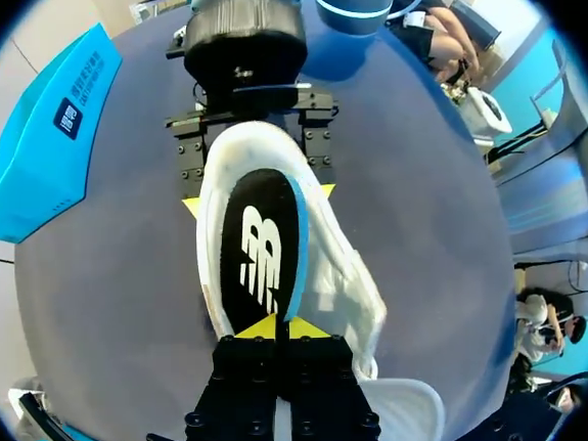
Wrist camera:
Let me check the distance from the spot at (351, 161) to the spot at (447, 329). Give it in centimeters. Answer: About 24.3 cm.
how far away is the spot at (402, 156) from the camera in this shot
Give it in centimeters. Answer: Approximately 24.3 cm.
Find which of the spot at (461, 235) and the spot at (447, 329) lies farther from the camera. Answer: The spot at (461, 235) is the farther one.
